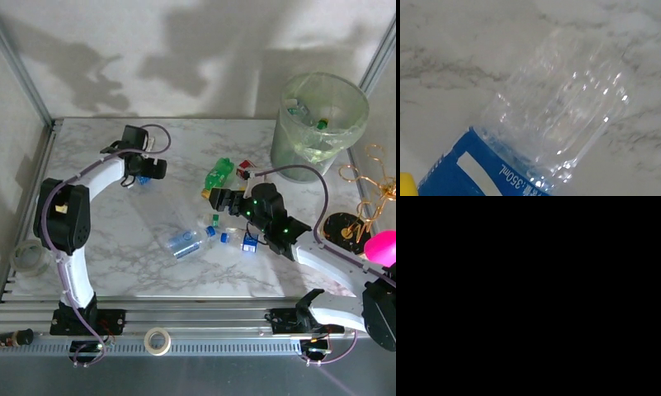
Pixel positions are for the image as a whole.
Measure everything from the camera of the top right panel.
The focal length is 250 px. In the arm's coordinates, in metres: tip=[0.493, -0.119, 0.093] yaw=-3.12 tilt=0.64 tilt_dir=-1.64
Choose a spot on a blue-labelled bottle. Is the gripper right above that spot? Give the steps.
Blue-labelled bottle: at (528, 175)
Where the gripper would land: (539, 179)
Offset right in the image ≈ -0.005 m
Offset up in the image ≈ 0.002 m
Image right, in the arm's axes = (cos(yaw), sin(yaw)) = (cos(-3.12), sin(-3.12)) = (-1.000, -0.022)
Image up, in the arm's axes = (-sin(yaw), cos(yaw)) = (0.022, -1.000)
Move = offset right * image right + offset up * image up = -0.005 * (-1.000, -0.022) + 0.002 * (0.022, -1.000) = (0.005, -0.002) m
New position = tip + move = (0.493, -0.119) + (0.005, -0.002) = (0.498, -0.121) m
Length of the move = sqrt(0.005^2 + (-0.002)^2) = 0.005 m
Lined up (within 0.02 m)? 0.005 < 0.02, so yes
